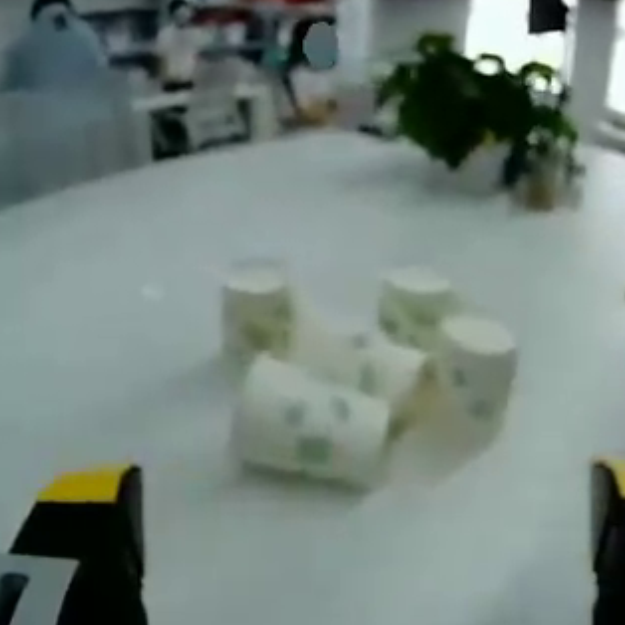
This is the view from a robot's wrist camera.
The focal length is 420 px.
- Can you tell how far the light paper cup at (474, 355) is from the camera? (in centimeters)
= 23.9
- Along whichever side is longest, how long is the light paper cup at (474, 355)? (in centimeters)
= 7.2
